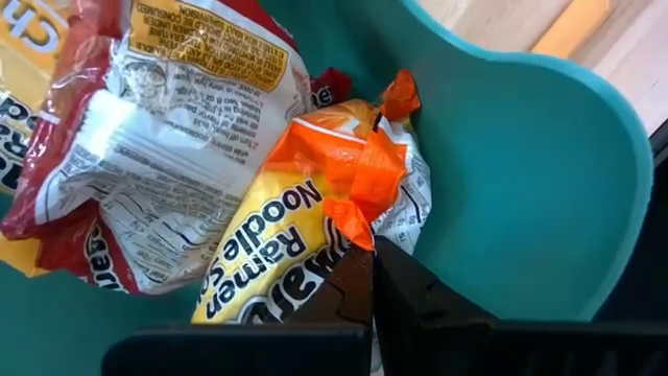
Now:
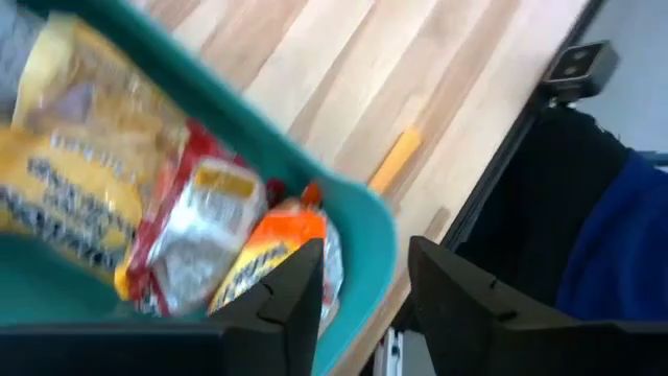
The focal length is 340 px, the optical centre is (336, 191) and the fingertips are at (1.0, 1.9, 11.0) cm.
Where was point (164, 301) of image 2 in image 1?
[127, 275]
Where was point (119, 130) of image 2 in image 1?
out of view
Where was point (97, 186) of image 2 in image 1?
out of view
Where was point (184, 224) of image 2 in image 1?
[111, 136]
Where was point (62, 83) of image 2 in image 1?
out of view
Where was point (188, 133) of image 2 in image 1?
out of view
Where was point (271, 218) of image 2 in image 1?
[303, 131]
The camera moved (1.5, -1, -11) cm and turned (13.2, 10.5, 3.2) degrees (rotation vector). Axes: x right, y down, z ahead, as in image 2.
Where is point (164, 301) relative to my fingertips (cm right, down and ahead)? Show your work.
Same point in image 1: (127, 275)
Lens distortion: small
Corrected for the turn = (127, 275) rotated by (-13.2, -10.5, -3.2) degrees = (8, 404)
Disparity in x = 8 - 164 = -156 px
Pixels from centre = 8 - 336 = -328 px
Depth = (focal length * move right - pixels from centre * move ahead) / disparity = (340 * 1.5 - (-328) * (-11)) / (-156) = (510 - 3608) / (-156) = -3098 / (-156) = 19.9 cm
Right of the camera = (x - centre x) * depth / focal length = (164 - 336) * 19.9 / 340 = -10.1 cm
Down from the camera = (y - centre y) * depth / focal length = (301 - 191) * 19.9 / 340 = 6.4 cm
From the fingertips = (right, down, depth) - fingertips = (-10.1, 6.4, 19.9) - (1.0, 1.9, 11.0) = (-11.1, 4.5, 8.9) cm
Between the fingers? no
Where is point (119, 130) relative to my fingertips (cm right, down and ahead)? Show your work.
Same point in image 1: out of view, so can't triangulate
Depth by eye: about 19.3 cm
Right of the camera: about -12.5 cm
Down from the camera: about -3.5 cm
From the fingertips = (right, down, depth) - fingertips = (-12.5, -3.5, 19.3) - (1.0, 1.9, 11.0) = (-13.5, -5.4, 8.3) cm
Between the fingers? no
